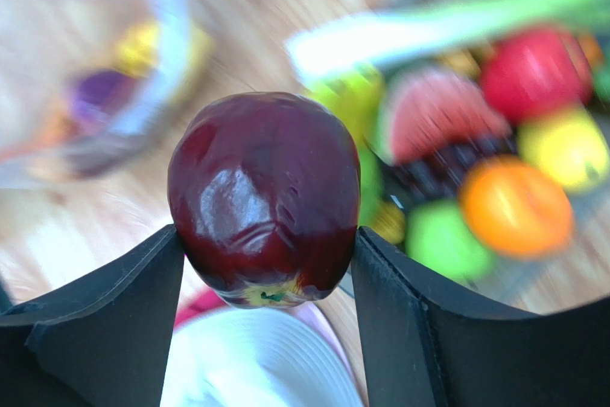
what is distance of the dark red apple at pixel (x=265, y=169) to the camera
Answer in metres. About 0.115 metres.
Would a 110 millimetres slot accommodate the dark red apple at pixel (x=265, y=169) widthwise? Yes.
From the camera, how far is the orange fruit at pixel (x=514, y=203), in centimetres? About 29.9 centimetres.
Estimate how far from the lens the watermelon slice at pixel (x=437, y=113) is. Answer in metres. About 0.335 metres.
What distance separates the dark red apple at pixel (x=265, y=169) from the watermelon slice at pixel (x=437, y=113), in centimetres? About 27.3 centimetres.
